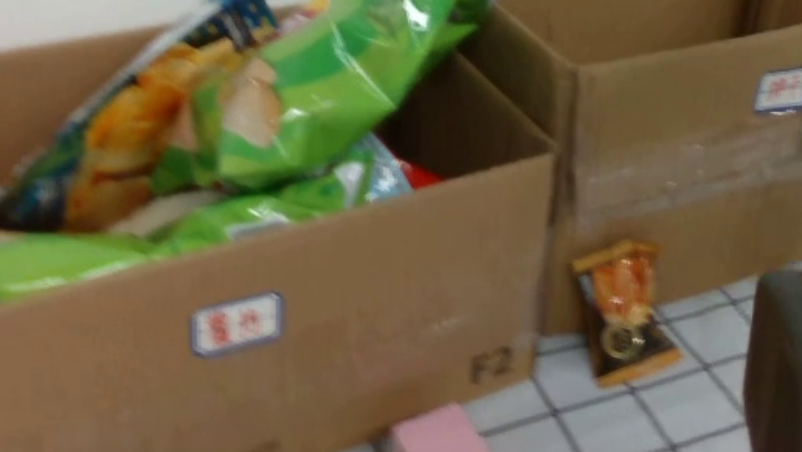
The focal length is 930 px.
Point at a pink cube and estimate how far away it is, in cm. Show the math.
Pixel: (439, 435)
Opposite edges: (391, 431), (475, 431)
Apparent size = 475 - 391 = 84 px
Physical size ≈ 4.1 cm
Depth = focal length × physical size / apparent size = 930 × 4.1 / 84 = 45.4 cm
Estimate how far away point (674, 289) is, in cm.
58.3
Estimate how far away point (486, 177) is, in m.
0.435
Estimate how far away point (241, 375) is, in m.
0.417
